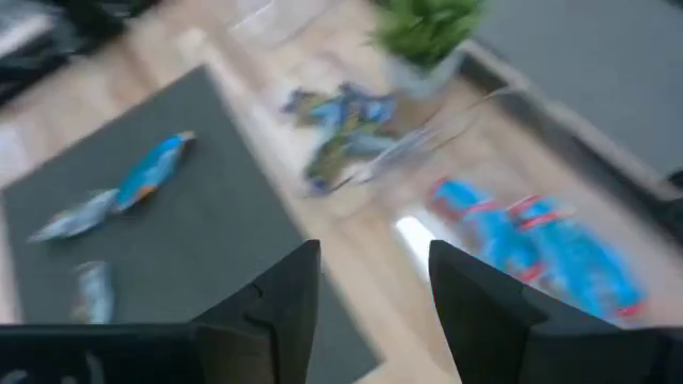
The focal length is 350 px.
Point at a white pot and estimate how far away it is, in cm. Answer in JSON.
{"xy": [421, 84], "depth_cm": 38.8}
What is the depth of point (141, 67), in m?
0.556
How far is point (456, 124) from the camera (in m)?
0.418
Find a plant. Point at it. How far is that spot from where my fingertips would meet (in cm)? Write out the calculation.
Where the fingertips would meet: pixel (377, 254), depth ~ 10.9 cm
Plant: pixel (423, 26), depth ~ 32.4 cm
Forward = object depth - fingertip depth = 32.4 - 10.9 = 21.5 cm
Right of the fingertips ~ 6.4 cm
Down from the fingertips ~ -17.7 cm
Distance = sqrt(forward**2 + right**2 + down**2) = sqrt(21.5**2 + 6.4**2 + (-17.7)**2) = 28.6 cm
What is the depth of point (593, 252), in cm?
31.5
